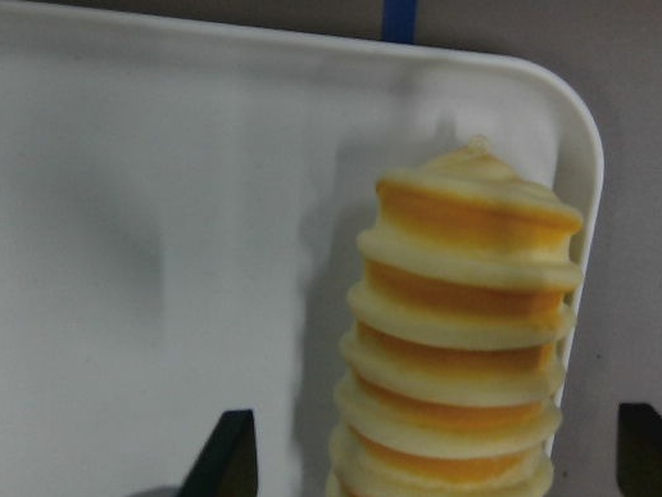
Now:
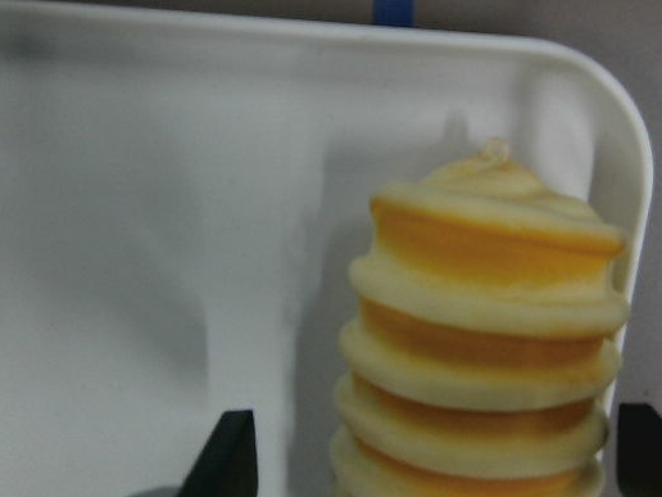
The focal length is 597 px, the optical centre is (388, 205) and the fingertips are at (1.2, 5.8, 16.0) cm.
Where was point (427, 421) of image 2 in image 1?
[419, 359]
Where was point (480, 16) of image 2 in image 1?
[468, 37]
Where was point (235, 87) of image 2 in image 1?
[265, 89]
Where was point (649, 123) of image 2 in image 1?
[602, 129]
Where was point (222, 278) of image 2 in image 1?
[246, 249]
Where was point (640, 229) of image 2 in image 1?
[593, 215]
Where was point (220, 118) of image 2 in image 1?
[251, 114]
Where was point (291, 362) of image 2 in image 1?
[301, 324]
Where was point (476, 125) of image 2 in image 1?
[463, 125]
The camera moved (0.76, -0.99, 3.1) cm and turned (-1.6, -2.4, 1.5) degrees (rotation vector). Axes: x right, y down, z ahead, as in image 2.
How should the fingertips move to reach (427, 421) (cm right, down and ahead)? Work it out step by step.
In image 1: (419, 359)
Lens distortion: small
Corrected for the turn = (419, 359) rotated by (1.6, 2.4, -1.5) degrees = (448, 341)
Disparity in y = 341 - 421 = -80 px
Pixels from centre = 341 - 205 = 136 px
Depth = (focal length * move down - pixels from centre * move ahead) / disparity = (597 * (-0.99) - 136 * 3.1) / (-80) = (-591.03 - 421.6) / (-80) = -1012.63 / (-80) = 12.7 cm
Right of the camera = (x - centre x) * depth / focal length = (427 - 388) * 12.7 / 597 = 0.8 cm
Down from the camera = (y - centre y) * depth / focal length = (421 - 205) * 12.7 / 597 = 4.6 cm
From the fingertips = (right, down, depth) - fingertips = (0.8, 4.6, 12.7) - (1.2, 5.8, 16.0) = (-0.4, -1.2, -3.3) cm
Is that point where the fingertips would close? maybe
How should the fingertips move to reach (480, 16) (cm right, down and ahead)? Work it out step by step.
In image 1: (468, 37)
Lens distortion: small
Corrected for the turn = (468, 37) rotated by (1.6, 2.4, -1.5) degrees = (490, 15)
Disparity in x = 490 - 480 = 10 px
Pixels from centre = 490 - 388 = 102 px
Depth = (focal length * move right - pixels from centre * move ahead) / disparity = (597 * 0.76 - 102 * 3.1) / 10 = (453.72 - 316.2) / 10 = 137.52 / 10 = 13.8 cm
Right of the camera = (x - centre x) * depth / focal length = (480 - 388) * 13.8 / 597 = 2.1 cm
Down from the camera = (y - centre y) * depth / focal length = (16 - 205) * 13.8 / 597 = -4.4 cm
From the fingertips = (right, down, depth) - fingertips = (2.1, -4.4, 13.8) - (1.2, 5.8, 16.0) = (0.9, -10.2, -2.2) cm
Is that point where the fingertips would close? no
